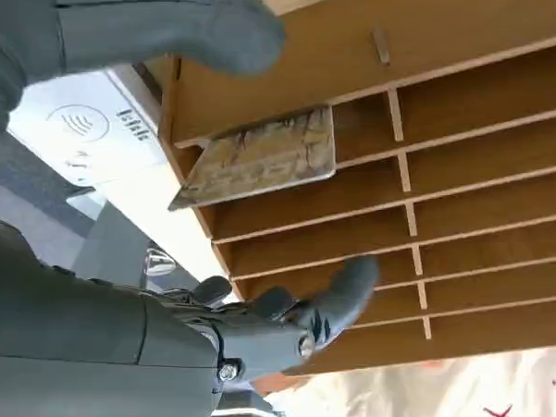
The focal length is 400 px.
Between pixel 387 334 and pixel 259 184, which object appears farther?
pixel 387 334

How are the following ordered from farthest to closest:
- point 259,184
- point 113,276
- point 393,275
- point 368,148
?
point 113,276 > point 393,275 > point 368,148 > point 259,184

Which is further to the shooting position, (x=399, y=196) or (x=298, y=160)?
(x=399, y=196)

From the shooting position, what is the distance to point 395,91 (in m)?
0.158

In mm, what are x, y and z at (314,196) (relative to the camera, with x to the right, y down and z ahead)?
(18, -6, 200)

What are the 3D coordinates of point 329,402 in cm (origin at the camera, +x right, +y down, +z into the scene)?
(8.1, 30.6, 62.7)

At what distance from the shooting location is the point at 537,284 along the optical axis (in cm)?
21.3

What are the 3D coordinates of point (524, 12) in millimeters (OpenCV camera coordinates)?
(93, -74, 154)

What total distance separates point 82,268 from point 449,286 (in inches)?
52.32

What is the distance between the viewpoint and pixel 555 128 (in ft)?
0.585

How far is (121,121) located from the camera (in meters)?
0.215

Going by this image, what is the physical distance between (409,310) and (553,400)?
0.706 meters

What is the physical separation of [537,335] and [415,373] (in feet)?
1.678

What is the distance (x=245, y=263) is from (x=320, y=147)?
0.343 feet

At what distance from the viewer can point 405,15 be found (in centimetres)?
17.6

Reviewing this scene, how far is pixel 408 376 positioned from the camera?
2.232 feet

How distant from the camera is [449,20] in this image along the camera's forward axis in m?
0.164

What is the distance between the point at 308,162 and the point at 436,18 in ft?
0.314

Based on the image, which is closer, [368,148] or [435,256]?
[368,148]

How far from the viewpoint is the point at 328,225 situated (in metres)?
0.216

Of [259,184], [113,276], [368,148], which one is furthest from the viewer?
[113,276]

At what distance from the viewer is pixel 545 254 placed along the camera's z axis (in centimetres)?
19.6

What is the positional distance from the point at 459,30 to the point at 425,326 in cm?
15.5
